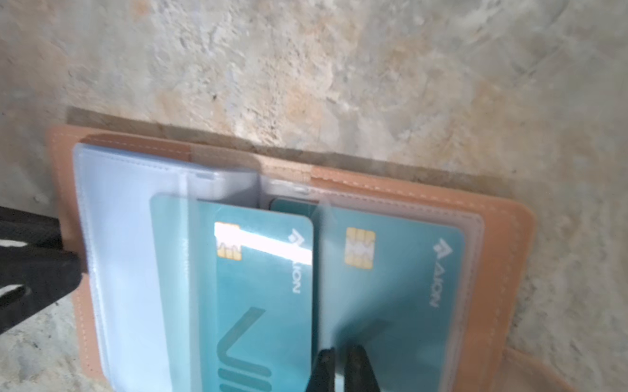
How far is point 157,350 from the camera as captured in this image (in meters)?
0.12

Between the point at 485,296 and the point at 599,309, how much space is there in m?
0.03

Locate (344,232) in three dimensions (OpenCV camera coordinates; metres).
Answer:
(0.009, 0.010, 0.089)

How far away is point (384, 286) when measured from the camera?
88mm

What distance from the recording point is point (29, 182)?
0.487 feet

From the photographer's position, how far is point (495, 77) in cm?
7.3

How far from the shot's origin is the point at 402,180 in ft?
0.29

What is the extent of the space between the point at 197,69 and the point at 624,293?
133mm

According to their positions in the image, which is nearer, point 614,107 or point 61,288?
point 614,107

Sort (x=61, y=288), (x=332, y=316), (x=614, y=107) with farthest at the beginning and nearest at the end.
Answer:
(x=61, y=288) → (x=332, y=316) → (x=614, y=107)

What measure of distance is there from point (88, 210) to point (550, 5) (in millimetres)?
148

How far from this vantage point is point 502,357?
0.292 feet

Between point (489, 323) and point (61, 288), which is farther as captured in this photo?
point (61, 288)

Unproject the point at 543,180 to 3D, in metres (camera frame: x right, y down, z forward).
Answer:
(0.058, -0.003, 0.075)

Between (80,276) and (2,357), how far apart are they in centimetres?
11.5

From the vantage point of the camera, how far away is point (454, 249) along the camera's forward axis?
3.14 inches

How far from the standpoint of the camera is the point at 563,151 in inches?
2.83

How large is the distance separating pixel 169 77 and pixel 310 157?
5.4 cm

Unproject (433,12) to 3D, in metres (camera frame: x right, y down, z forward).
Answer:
(0.030, -0.042, 0.075)

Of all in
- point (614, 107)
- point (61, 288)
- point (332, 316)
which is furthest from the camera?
point (61, 288)

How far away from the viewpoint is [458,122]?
0.08 metres

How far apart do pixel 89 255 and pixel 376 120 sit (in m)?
0.11
